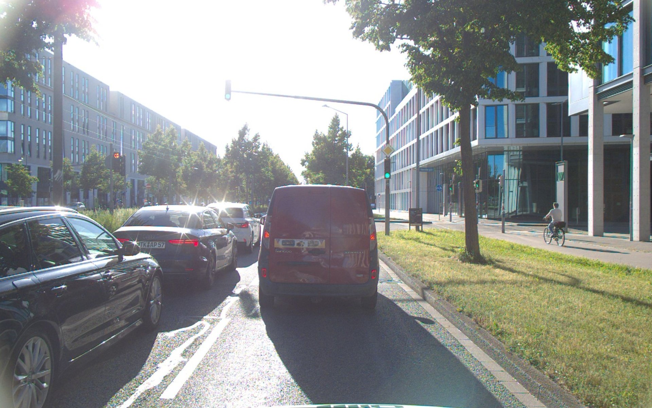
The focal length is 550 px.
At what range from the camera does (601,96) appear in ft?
93.6

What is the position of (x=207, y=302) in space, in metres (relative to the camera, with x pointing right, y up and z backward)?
(-1.91, -1.49, -8.44)

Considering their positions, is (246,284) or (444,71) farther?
(444,71)

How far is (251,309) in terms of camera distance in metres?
7.86

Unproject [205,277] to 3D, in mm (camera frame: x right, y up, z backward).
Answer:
(-2146, -1255, -9346)

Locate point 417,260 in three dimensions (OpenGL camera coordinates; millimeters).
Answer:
(2044, -1350, -12932)

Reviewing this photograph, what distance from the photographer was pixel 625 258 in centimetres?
1696

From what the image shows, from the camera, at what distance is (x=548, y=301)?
8.01 metres

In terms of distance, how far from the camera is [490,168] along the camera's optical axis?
5396 centimetres

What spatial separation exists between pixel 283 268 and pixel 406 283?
4.37 metres

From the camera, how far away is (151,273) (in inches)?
238

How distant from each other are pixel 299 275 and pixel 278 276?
35 centimetres

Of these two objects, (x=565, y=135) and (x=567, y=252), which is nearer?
(x=567, y=252)

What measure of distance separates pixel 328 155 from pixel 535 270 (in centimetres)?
5523

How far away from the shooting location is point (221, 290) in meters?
9.58

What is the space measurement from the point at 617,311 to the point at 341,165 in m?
59.3

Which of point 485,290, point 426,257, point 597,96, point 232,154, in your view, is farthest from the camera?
point 232,154

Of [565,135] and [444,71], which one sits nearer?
[444,71]

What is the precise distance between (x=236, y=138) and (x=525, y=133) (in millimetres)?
37155

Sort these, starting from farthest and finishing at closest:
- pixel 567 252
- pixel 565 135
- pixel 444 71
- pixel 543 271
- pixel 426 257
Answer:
1. pixel 565 135
2. pixel 567 252
3. pixel 426 257
4. pixel 444 71
5. pixel 543 271

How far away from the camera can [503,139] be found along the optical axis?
161 feet

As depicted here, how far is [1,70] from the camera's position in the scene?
1443 cm

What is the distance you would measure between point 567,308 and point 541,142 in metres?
44.1
